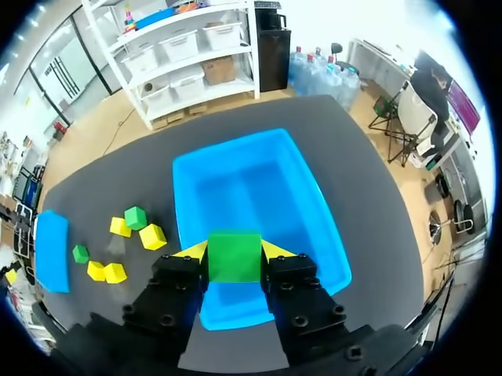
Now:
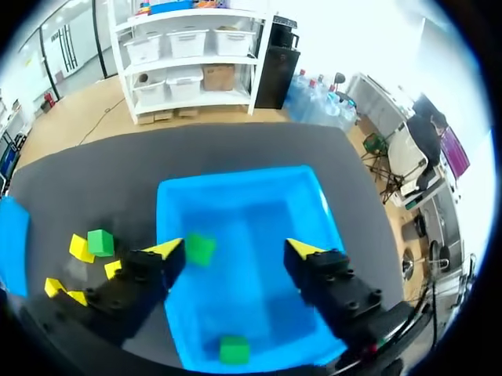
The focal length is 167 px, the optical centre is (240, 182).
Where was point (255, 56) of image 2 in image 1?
[248, 44]
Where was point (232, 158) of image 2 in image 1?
[231, 137]
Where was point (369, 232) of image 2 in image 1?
[367, 184]
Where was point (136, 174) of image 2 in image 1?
[157, 164]
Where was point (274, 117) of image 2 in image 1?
[279, 96]
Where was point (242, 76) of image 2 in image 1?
[242, 64]
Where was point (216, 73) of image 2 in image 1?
[216, 67]
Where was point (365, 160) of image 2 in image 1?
[377, 124]
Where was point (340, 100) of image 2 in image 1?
[341, 69]
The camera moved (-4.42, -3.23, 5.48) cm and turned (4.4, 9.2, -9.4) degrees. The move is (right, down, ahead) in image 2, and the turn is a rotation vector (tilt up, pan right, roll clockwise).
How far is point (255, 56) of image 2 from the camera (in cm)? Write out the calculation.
Same point in image 1: (248, 44)
Lens distortion: too large to triangulate
Depth by eye ≈ 102.4 cm
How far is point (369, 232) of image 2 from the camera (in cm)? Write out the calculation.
Same point in image 1: (367, 184)
Lens distortion: too large to triangulate
Depth by eye ≈ 22.7 cm
